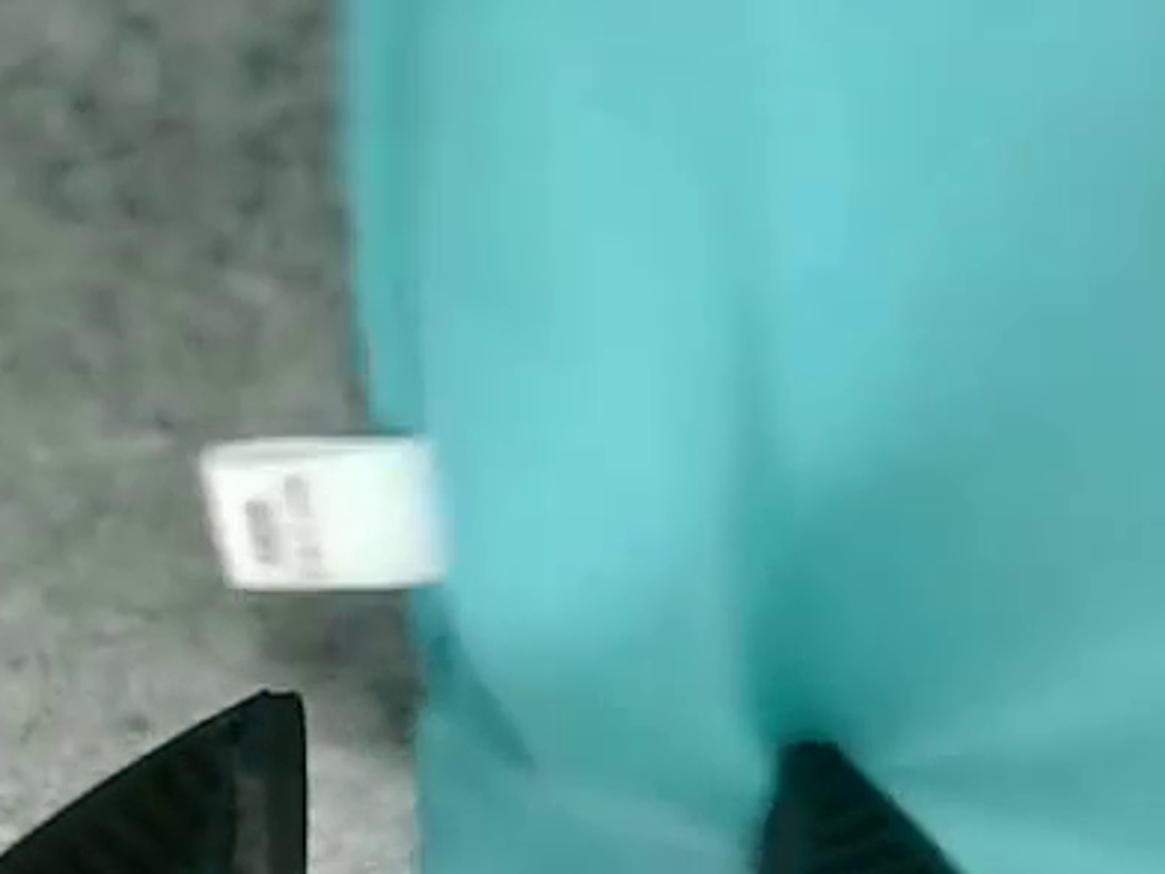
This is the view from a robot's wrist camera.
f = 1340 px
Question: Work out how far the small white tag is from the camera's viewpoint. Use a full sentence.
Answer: The z-distance from the camera to the small white tag is 9.9 cm.

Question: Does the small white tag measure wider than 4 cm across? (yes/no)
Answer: no

